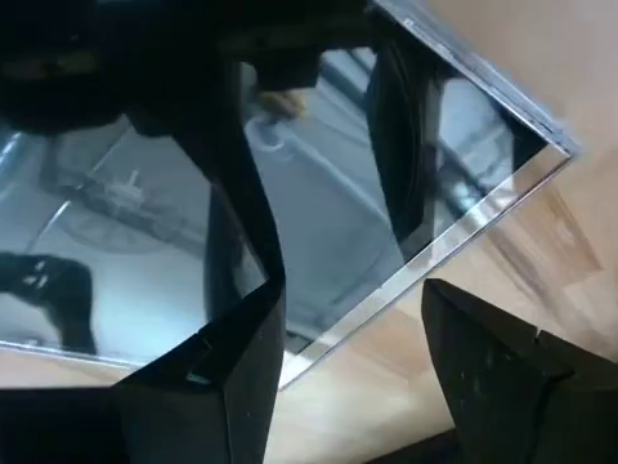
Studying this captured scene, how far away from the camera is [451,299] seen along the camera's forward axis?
94mm

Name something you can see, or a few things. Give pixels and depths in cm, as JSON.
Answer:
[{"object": "case", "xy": [339, 168], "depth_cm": 10.5}]

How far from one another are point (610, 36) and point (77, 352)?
0.18 metres

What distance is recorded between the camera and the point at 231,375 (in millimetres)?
61

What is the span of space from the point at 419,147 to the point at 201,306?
8.5 centimetres

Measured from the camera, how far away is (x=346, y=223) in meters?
0.12

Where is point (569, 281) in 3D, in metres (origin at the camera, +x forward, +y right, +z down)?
(0.158, 0.100, 0.019)

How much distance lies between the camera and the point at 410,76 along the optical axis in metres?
0.09

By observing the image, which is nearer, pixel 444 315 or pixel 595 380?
pixel 595 380

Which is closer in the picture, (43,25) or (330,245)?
(43,25)

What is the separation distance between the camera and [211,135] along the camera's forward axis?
0.09m

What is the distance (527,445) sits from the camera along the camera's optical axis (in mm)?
66

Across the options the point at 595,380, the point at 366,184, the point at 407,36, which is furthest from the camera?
the point at 366,184

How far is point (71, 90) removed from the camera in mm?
83

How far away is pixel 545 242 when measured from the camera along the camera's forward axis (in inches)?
5.43

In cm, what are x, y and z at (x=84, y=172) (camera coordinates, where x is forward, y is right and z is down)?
(9.7, -5.1, -1.4)

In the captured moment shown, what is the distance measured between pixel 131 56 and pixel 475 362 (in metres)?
0.09

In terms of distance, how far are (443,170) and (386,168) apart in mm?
16
